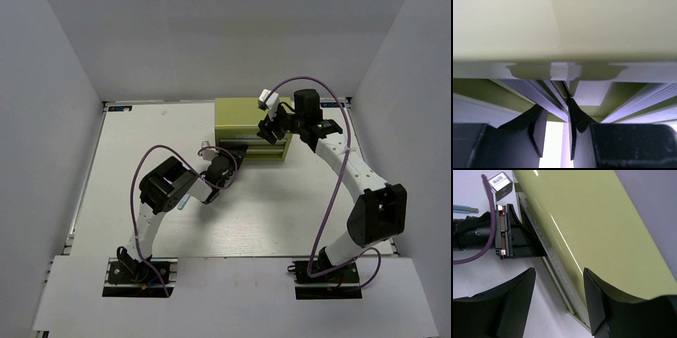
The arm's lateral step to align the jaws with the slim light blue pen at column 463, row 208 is 0.25 meters to the left.
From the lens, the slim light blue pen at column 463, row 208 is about 0.34 meters away.
